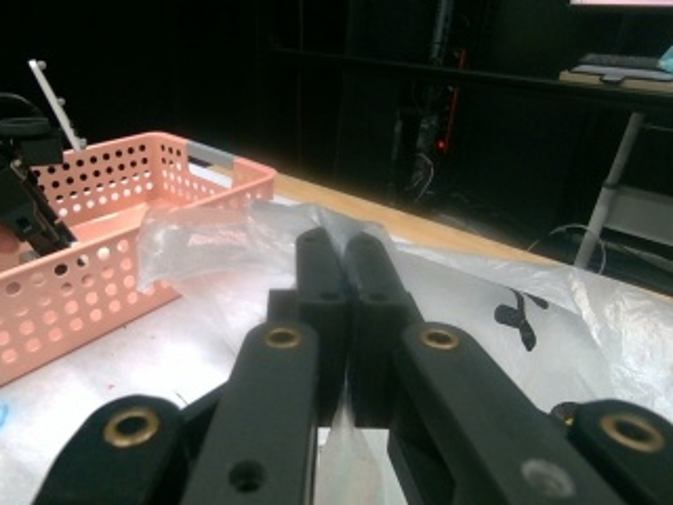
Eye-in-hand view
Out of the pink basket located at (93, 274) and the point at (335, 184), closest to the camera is the pink basket located at (93, 274).
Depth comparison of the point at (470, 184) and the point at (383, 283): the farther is the point at (470, 184).
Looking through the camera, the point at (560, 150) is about one hundred sixty-four centimetres away.
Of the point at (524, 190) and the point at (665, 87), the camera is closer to the point at (665, 87).
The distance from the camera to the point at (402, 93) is one hundred ninety-seven centimetres.
